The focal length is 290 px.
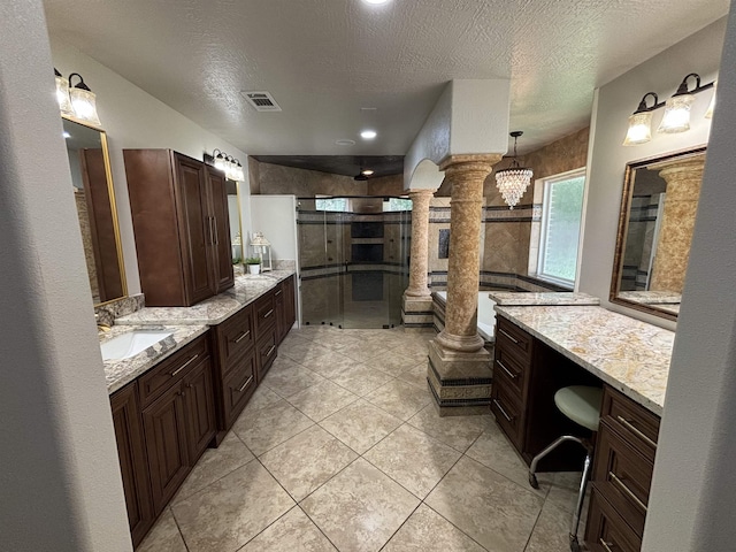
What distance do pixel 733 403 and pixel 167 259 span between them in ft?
8.54

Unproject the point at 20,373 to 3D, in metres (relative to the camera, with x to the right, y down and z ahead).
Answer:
(-0.74, 0.21, 0.62)

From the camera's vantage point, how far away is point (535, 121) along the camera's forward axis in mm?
2889

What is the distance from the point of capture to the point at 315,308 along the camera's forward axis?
4.71 m

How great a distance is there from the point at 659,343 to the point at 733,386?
121 cm

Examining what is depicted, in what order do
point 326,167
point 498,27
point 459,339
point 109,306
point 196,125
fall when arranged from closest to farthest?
point 498,27
point 109,306
point 459,339
point 196,125
point 326,167

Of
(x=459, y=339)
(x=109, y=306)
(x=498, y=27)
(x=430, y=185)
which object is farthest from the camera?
(x=430, y=185)

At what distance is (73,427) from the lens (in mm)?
678

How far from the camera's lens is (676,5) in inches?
51.8

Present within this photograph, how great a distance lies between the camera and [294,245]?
4242mm

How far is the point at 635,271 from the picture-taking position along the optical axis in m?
1.86

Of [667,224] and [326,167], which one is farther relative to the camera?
[326,167]

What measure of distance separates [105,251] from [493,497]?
276cm

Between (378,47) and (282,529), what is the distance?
2.57 metres

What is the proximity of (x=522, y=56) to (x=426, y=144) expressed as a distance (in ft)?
3.62

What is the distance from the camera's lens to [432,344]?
2592 millimetres

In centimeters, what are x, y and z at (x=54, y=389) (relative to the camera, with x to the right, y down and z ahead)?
(-68, 25, 64)

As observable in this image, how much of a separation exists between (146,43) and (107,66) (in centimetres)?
51

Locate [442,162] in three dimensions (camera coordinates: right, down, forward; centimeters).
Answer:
(57, -87, 225)

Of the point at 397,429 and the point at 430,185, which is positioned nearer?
the point at 397,429

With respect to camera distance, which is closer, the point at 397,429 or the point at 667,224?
the point at 667,224

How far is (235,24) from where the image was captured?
1424 mm

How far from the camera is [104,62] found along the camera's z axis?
179 centimetres
